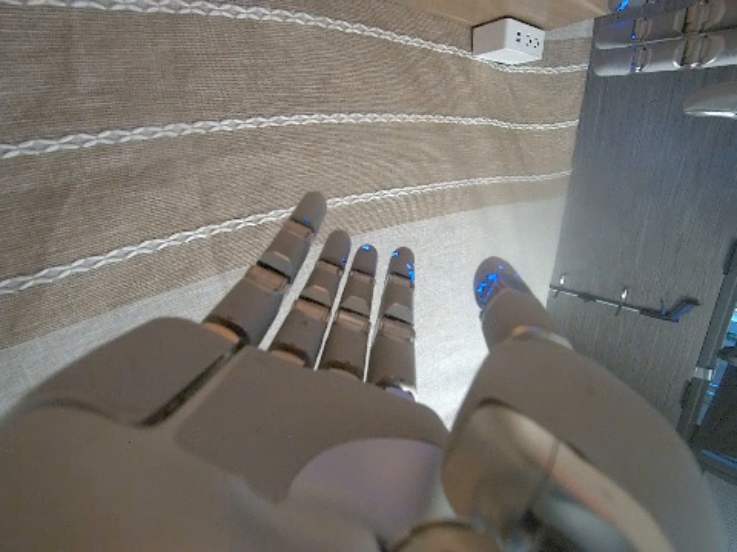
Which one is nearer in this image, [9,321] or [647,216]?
[9,321]

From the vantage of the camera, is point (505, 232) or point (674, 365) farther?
point (674, 365)

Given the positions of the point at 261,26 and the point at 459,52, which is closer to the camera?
the point at 261,26

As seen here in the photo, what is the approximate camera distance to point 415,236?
611mm

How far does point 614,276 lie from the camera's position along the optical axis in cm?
171.7

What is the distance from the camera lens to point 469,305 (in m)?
0.749

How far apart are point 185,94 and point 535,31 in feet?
2.027

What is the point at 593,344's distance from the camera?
184.1 centimetres

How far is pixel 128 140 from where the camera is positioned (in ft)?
1.148

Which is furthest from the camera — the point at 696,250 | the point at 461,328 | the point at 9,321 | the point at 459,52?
the point at 696,250

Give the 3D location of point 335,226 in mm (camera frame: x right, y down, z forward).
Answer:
(-49, -67, 507)

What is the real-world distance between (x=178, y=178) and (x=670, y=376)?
2.143 m

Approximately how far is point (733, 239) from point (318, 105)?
1819 mm

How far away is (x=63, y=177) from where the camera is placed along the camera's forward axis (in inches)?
12.89

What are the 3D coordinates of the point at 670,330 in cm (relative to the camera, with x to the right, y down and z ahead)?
(141.8, 23.9, 159.9)

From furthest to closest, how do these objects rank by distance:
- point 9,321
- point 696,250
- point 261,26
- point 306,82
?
point 696,250 → point 306,82 → point 261,26 → point 9,321

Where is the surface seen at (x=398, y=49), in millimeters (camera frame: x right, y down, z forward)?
(44, -308, 518)

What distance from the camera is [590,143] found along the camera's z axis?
1681 millimetres

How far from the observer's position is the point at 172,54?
35.8 cm

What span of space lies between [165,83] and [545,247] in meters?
0.879

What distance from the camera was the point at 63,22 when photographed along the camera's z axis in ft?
1.017

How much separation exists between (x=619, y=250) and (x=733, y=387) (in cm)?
69.1

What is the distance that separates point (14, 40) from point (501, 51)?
650mm
